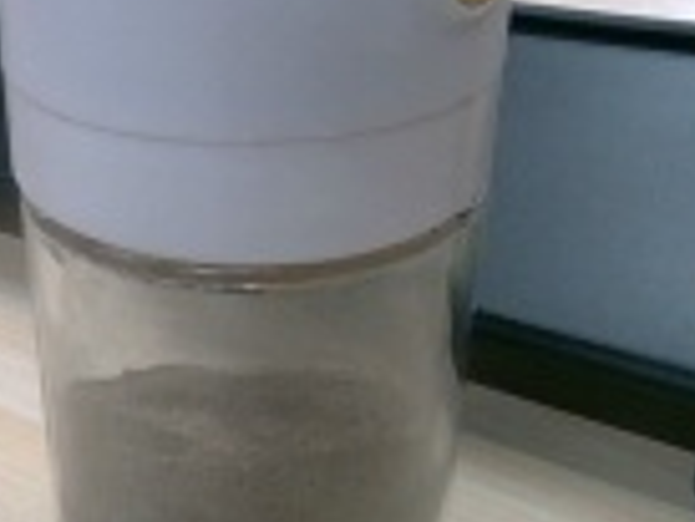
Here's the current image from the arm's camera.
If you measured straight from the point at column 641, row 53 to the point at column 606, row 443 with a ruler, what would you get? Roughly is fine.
188 mm
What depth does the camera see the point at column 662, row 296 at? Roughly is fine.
274 mm
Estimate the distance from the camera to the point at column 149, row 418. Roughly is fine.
146 mm
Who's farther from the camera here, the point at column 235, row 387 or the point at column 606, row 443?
The point at column 606, row 443
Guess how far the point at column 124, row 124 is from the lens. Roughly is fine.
119 mm
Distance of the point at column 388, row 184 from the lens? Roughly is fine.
128 mm
